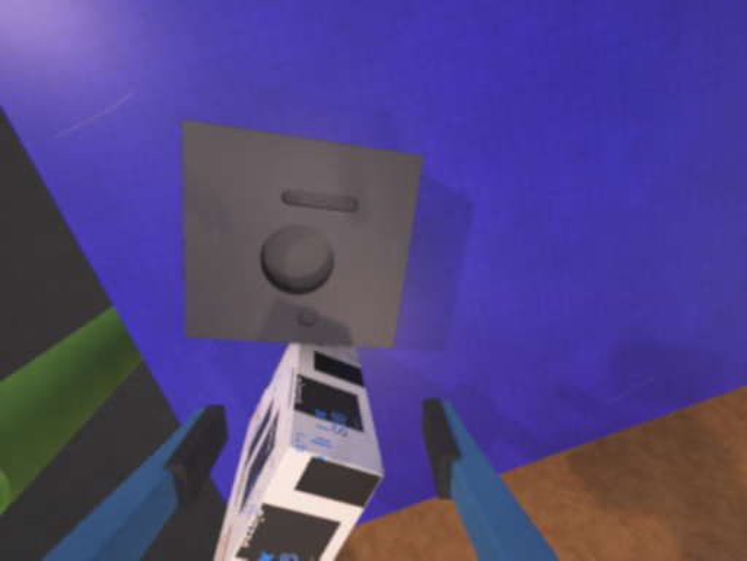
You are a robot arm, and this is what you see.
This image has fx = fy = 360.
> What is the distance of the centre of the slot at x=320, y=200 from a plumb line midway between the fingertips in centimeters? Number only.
6.7
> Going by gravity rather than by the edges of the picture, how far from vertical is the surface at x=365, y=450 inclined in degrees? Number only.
0
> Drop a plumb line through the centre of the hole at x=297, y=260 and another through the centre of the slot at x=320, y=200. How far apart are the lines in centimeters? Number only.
4.1
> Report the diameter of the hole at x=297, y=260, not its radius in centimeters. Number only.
4.6
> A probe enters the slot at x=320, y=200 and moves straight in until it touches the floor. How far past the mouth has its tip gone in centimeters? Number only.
1.0
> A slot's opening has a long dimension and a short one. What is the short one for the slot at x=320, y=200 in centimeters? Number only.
0.9
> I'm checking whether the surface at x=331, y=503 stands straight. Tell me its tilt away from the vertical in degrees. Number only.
90
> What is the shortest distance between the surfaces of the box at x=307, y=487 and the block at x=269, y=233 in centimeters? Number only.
0.7
